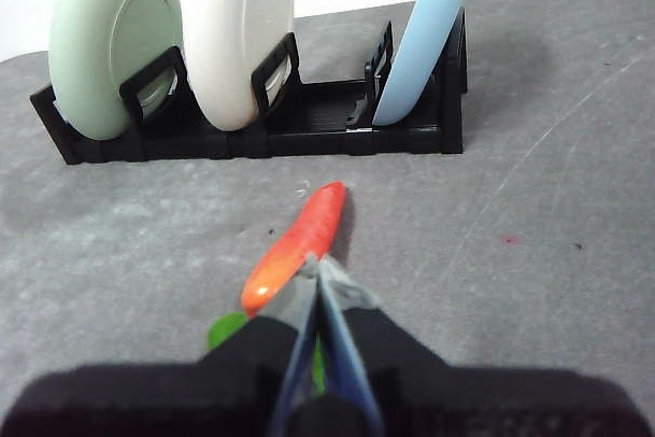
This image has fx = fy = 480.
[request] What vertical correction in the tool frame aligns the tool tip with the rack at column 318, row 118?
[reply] 45mm down
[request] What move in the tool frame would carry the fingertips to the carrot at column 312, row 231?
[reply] 4mm to the left, 66mm down, 149mm forward
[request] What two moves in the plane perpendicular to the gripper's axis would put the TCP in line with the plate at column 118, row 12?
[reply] 170mm to the left, 53mm up
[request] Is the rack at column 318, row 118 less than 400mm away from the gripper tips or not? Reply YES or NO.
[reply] YES
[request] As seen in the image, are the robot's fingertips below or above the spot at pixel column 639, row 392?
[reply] above
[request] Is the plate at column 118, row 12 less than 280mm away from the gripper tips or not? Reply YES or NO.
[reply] NO
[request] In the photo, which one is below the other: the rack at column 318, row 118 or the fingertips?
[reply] the fingertips
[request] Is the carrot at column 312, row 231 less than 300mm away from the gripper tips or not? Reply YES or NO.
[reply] YES
